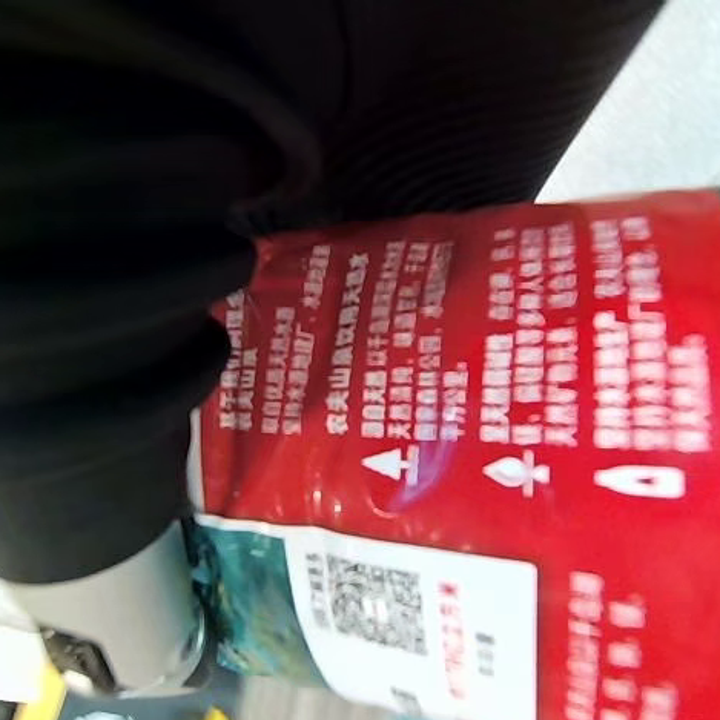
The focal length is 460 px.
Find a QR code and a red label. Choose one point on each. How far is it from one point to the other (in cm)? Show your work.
QR code: pixel (375, 602), depth ≈ 6.3 cm
Red label: pixel (536, 384), depth ≈ 5.9 cm
Difference across the image ≈ 3.6 cm
Depth difference = 6.3 − 5.9 = 0.4 cm
Total distance = √(difference across the image² + depth difference²) = √(3.6² + 0.4²) = 3.6 cm
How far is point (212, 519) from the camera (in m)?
0.072
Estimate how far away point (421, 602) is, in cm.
6.0
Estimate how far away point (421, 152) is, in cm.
6.8
